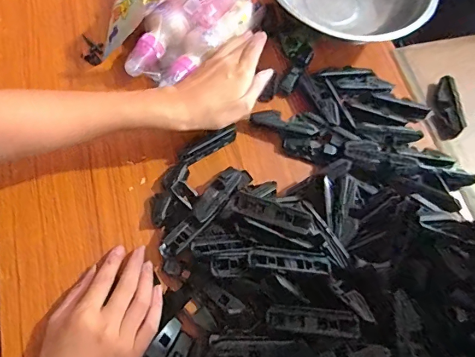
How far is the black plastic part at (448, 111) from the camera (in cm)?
48.4
